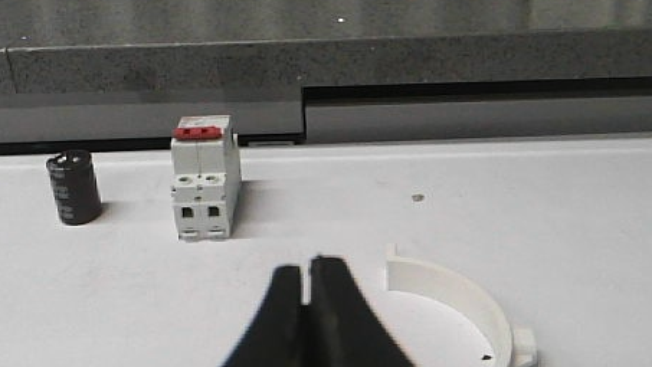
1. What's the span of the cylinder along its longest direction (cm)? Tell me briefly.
The longest measurement of the cylinder is around 5.3 centimeters.
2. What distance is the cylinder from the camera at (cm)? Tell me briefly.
The z-distance from the camera to the cylinder is 48.4 centimeters.
